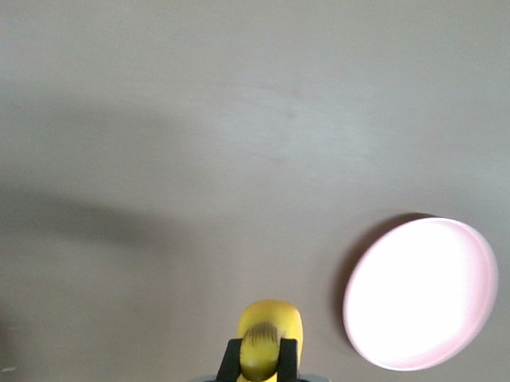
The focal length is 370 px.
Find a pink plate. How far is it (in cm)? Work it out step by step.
Position in the image: (422, 292)
Endpoints: (360, 354), (480, 234)
Size in the image = sqrt((480 - 360)^2 + (354 - 234)^2) = 170 px
Real size ≈ 20.1 cm
Depth = focal length * real size / size in the image = 370 * 20.1 / 170 = 43.7 cm
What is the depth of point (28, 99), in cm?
30.9
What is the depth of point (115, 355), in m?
0.39
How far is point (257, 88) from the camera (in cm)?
34.9
